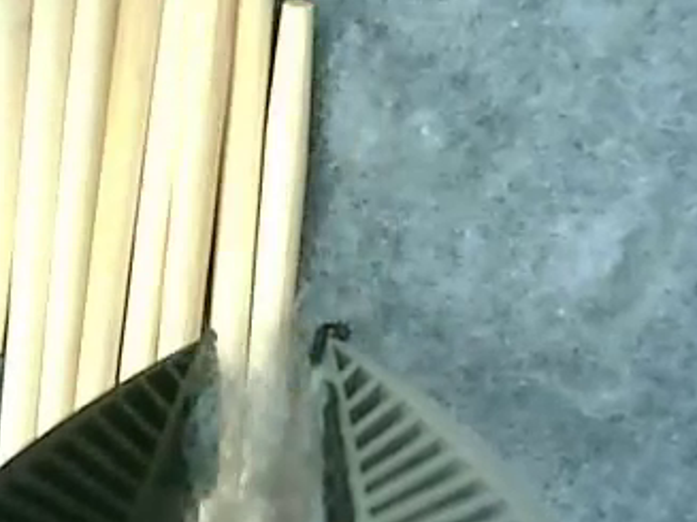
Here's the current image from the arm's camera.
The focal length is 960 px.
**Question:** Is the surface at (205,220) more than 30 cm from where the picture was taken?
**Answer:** nope

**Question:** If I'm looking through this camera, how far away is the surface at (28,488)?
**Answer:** 9.8 cm

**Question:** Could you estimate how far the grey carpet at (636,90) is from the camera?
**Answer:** 12.5 cm

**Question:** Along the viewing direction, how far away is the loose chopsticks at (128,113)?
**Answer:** 12.3 cm

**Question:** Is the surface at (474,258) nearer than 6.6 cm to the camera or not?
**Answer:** nope

